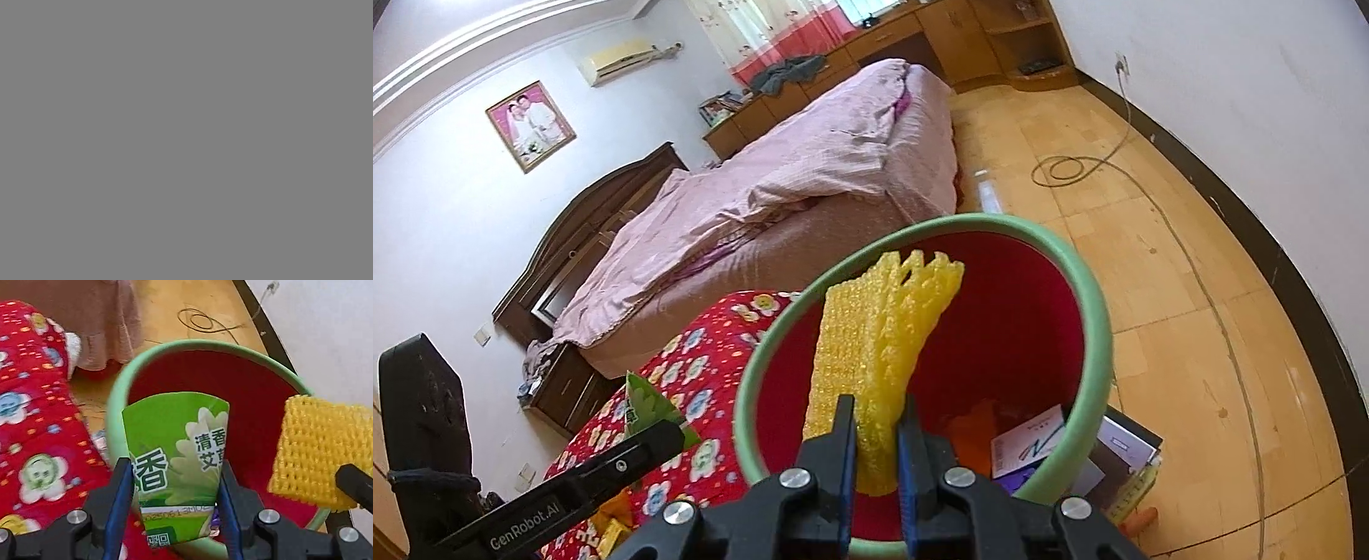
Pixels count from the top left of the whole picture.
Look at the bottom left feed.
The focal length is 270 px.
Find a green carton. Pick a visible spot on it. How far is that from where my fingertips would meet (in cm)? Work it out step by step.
Where the fingertips would meet: at (176, 467), depth ≈ 13.1 cm
Green carton: at (176, 453), depth ≈ 10.4 cm
Forward = object depth − fingertip depth = 10.4 − 13.1 = -2.7 cm
Right of the fingertips ≈ 0.0 cm
Down from the fingertips ≈ -1.2 cm
Total distance = √(forward² + right² + down²) = √((-2.7)² + 0.0² + (-1.2)²) = 3.0 cm
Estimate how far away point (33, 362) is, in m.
0.246
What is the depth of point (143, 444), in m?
0.110
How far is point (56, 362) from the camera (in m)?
0.385
